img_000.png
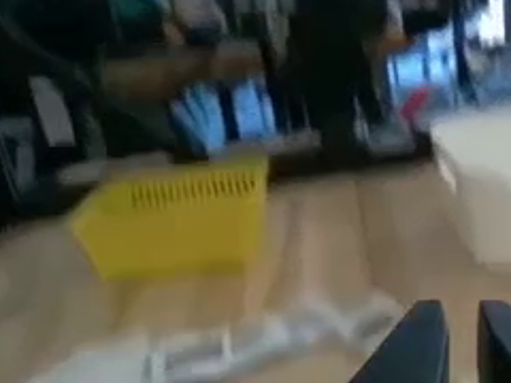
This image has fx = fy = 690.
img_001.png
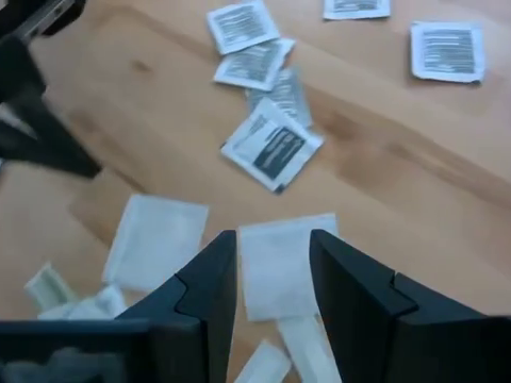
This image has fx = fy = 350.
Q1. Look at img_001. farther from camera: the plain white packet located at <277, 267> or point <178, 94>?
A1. point <178, 94>

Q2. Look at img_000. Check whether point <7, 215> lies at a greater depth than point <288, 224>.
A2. yep

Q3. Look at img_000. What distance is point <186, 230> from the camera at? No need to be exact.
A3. 58 cm

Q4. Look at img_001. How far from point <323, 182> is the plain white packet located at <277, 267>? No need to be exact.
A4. 6 cm

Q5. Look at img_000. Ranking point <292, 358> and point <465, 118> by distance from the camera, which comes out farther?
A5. point <465, 118>

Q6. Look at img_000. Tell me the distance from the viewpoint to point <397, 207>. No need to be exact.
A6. 64 cm

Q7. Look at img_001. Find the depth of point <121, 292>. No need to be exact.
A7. 22 cm

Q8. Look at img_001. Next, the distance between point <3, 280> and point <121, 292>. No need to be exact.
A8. 9 cm

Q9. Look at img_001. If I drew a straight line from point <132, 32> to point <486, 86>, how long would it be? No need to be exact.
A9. 29 cm

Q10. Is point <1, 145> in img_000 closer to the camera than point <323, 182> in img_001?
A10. nope

